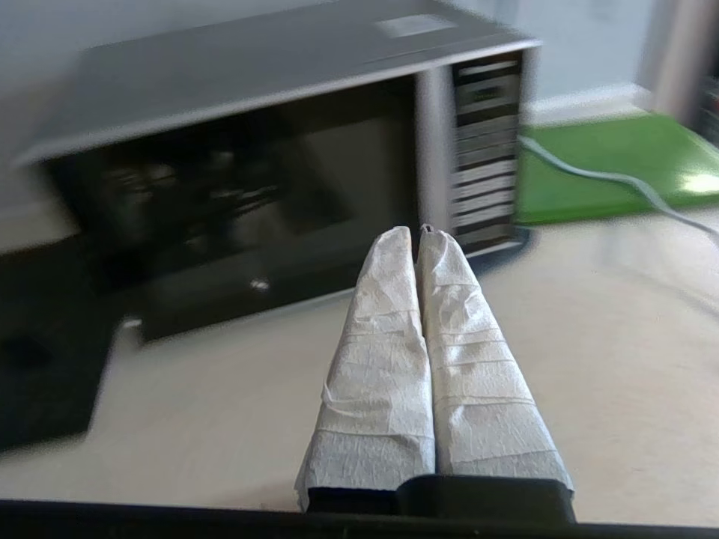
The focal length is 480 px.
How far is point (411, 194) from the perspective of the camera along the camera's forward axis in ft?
1.783

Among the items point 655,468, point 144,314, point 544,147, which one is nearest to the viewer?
point 655,468

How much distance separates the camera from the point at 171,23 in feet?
2.488

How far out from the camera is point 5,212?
0.887 meters

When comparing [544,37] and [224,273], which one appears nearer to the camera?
[224,273]

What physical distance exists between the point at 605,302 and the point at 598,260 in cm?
7.4

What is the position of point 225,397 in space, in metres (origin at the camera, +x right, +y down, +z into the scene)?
(-0.146, 0.139, 0.528)

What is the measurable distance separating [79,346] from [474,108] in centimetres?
55.0

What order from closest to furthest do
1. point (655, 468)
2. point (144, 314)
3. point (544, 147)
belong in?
1. point (655, 468)
2. point (144, 314)
3. point (544, 147)

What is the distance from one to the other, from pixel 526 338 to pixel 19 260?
2.537 feet

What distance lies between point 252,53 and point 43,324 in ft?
1.491

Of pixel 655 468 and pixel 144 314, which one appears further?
pixel 144 314

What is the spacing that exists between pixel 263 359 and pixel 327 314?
0.096 m

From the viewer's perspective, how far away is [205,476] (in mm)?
463

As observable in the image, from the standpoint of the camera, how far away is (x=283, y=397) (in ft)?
1.702

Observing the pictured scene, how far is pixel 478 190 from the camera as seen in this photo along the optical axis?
21.83 inches

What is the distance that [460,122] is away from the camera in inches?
19.44

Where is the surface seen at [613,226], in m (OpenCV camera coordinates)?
(0.350, -0.059, 0.659)

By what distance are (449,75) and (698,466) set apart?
16.46 inches

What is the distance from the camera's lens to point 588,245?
63.4cm

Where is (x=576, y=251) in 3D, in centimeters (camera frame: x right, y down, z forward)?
(28.5, -2.3, 63.0)

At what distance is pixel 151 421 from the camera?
1.697 feet

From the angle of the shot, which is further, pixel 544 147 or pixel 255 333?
pixel 544 147
